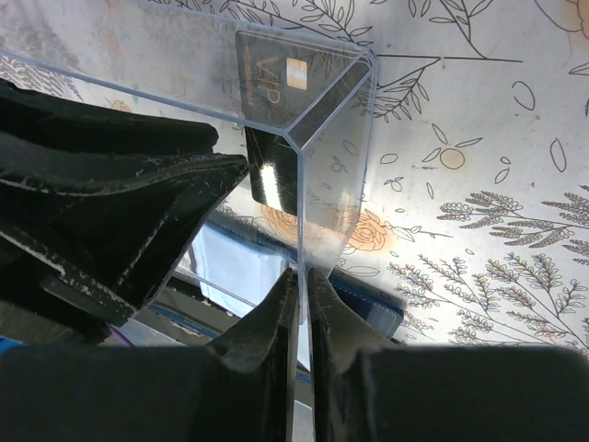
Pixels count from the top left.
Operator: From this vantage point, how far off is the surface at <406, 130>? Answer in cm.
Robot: 15cm.
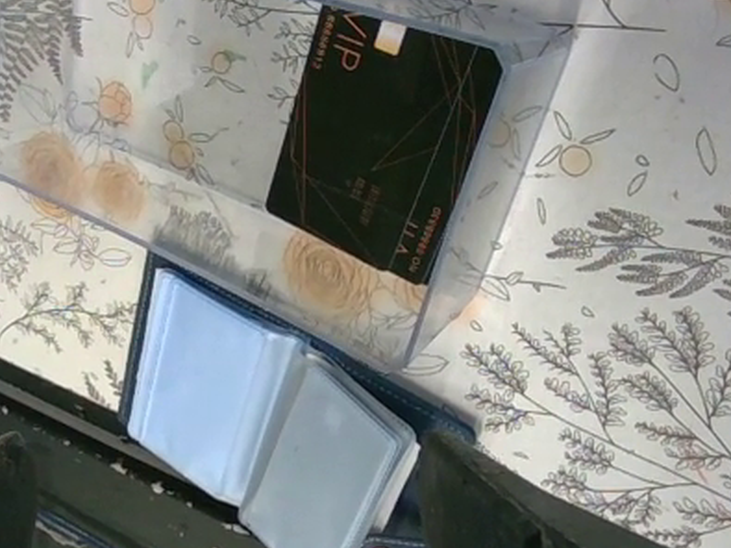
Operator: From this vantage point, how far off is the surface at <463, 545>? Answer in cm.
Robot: 12cm.
